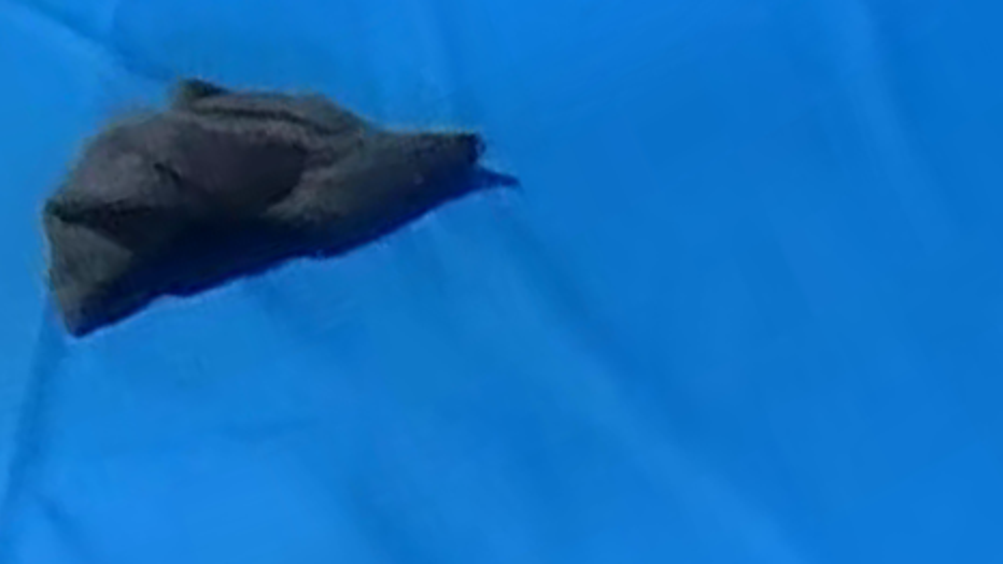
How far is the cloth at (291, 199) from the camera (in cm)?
52.6
